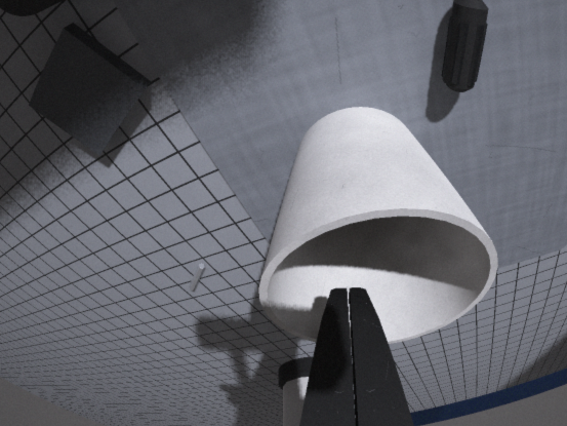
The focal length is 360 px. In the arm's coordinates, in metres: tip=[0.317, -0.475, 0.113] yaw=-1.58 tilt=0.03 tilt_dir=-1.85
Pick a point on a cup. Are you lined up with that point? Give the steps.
Cup: at (379, 253)
Spot straight below the gripper: (334, 171)
Error right in the image: about 0.022 m
Error up in the image: about -0.029 m
Image right, in the arm's axes = (cos(yaw), sin(yaw)) = (cos(-1.58), sin(-1.58)) = (-0.009, -1.000)
Image up, in the arm's axes = (-sin(yaw), cos(yaw)) = (1.000, -0.009)
Move = error right * image right + error up * image up = 0.022 * (-0.009, -1.000) + (-0.029) * (1.000, -0.009) = (-0.029, -0.022) m
Goal = tip + move = (0.317, -0.475) + (-0.029, -0.022) = (0.288, -0.497) m
Length of the move = sqrt((-0.029)^2 + (-0.022)^2) = 0.036 m
Lined up (within 0.02 m)? 0.036 >= 0.02, so no
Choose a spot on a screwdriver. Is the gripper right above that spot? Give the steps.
Screwdriver: at (466, 36)
Spot straight below the gripper: (334, 171)
Error right in the image: about 0.051 m
Error up in the image: about 0.079 m
Image right, in the arm's axes = (cos(yaw), sin(yaw)) = (cos(-1.58), sin(-1.58)) = (-0.009, -1.000)
Image up, in the arm's axes = (-sin(yaw), cos(yaw)) = (1.000, -0.009)
Move = error right * image right + error up * image up = 0.051 * (-0.009, -1.000) + 0.079 * (1.000, -0.009) = (0.079, -0.052) m
Goal = tip + move = (0.317, -0.475) + (0.079, -0.052) = (0.396, -0.527) m
Length of the move = sqrt(0.079^2 + (-0.052)^2) = 0.095 m
Lined up (within 0.02 m)? 0.095 >= 0.02, so no
